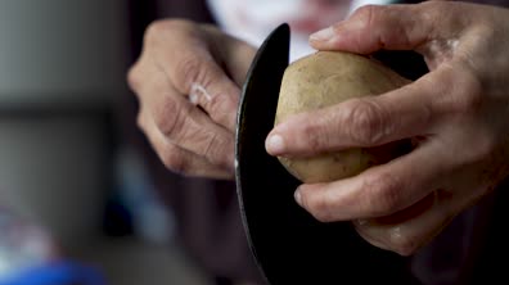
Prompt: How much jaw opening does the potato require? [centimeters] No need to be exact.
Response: 6 cm

